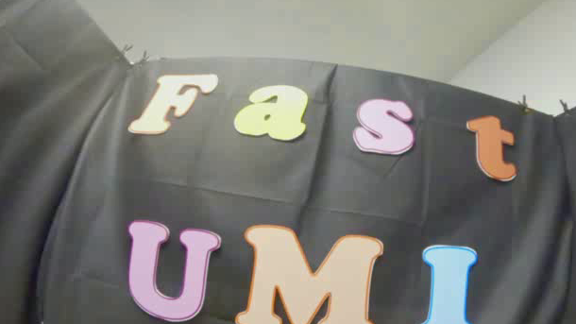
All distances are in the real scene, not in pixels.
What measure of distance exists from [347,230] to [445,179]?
326 mm

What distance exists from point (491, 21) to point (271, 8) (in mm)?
1609

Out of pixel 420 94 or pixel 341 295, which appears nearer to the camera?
pixel 341 295

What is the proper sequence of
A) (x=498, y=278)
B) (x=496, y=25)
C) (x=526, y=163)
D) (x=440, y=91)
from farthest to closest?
(x=496, y=25), (x=440, y=91), (x=526, y=163), (x=498, y=278)

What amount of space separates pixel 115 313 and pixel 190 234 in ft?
1.190

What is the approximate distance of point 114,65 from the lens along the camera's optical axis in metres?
1.144

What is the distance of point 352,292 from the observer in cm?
66.5

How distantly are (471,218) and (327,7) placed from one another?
1959mm

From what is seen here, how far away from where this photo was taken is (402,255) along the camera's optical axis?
2.306ft

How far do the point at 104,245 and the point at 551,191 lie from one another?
1438mm

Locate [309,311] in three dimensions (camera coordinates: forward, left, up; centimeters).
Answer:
(65.5, -4.1, -40.4)

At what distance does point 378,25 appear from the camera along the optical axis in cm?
207.8

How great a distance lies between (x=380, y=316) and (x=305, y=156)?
20.76 inches

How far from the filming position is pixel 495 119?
89.6 centimetres

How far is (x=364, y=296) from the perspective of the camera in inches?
25.87

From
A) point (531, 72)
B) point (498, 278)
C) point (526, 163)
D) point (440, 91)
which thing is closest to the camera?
point (498, 278)

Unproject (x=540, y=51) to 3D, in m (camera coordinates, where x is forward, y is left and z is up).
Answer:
(1.312, -1.437, 0.907)

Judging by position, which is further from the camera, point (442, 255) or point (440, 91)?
point (440, 91)

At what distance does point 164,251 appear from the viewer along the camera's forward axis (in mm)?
777

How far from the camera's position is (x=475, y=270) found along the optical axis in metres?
0.656

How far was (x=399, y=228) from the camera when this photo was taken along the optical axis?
28.97 inches

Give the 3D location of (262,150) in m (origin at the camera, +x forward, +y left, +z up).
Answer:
(0.893, 0.075, 0.039)

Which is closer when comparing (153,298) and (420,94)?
(153,298)
